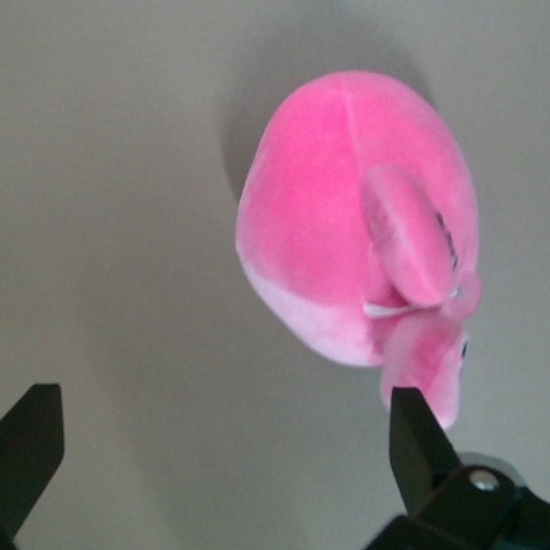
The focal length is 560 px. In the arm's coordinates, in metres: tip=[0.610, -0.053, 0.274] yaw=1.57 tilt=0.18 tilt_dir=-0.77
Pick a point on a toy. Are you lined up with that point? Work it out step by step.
Toy: at (359, 213)
Going straight down, the gripper lands at: (275, 275)
Gap right in the picture ≈ 0.042 m
Gap up in the picture ≈ 0.039 m
Picture right, in the arm's axes = (cos(yaw), sin(yaw)) = (cos(1.57), sin(1.57)) = (0.001, 1.000)
Picture up, in the arm's axes = (-sin(yaw), cos(yaw)) = (-1.000, 0.001)
Move = gap right × picture right + gap up × picture up = 0.042 × (0.001, 1.000) + 0.039 × (-1.000, 0.001) = (-0.039, 0.042) m
Goal = tip + move = (0.610, -0.053) + (-0.039, 0.042) = (0.571, -0.011) m
Length of the move = √((-0.039)² + 0.042²) = 0.057 m
Lined up (within 0.02 m)? 0.057 ≥ 0.02, so no
